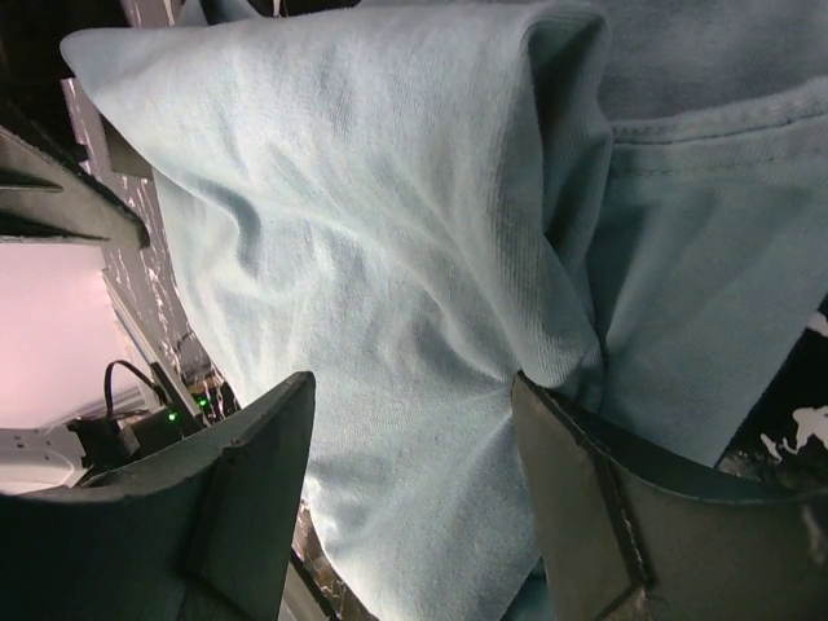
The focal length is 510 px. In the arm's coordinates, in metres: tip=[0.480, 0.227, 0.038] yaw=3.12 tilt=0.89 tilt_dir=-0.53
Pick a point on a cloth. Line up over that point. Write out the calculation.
Cloth: pixel (404, 219)
Where the gripper would land: (423, 376)
Gap right in the picture ≈ -0.001 m
Gap up in the picture ≈ 0.049 m
Picture right, in the arm's axes = (cos(yaw), sin(yaw)) = (cos(3.12), sin(3.12)) = (-1.000, 0.022)
Picture up, in the arm's axes = (-sin(yaw), cos(yaw)) = (-0.022, -1.000)
Move = gap right · picture right + gap up · picture up = -0.001 · (-1.000, 0.022) + 0.049 · (-0.022, -1.000) = (0.000, -0.049) m
Goal = tip + move = (0.480, 0.227) + (0.000, -0.049) = (0.480, 0.178) m
Distance to move = √(0.000² + (-0.049)²) = 0.049 m
Lined up before moving (within 0.02 m)? 0.049 ≥ 0.02, so no
